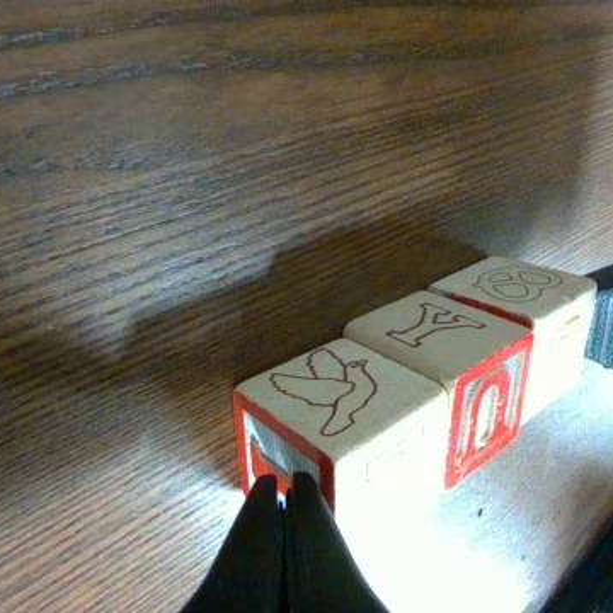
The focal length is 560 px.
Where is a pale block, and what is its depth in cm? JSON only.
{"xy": [441, 338], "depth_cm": 12.0}
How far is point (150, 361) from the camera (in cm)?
9.7
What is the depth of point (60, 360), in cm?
8.6
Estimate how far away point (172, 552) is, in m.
0.115
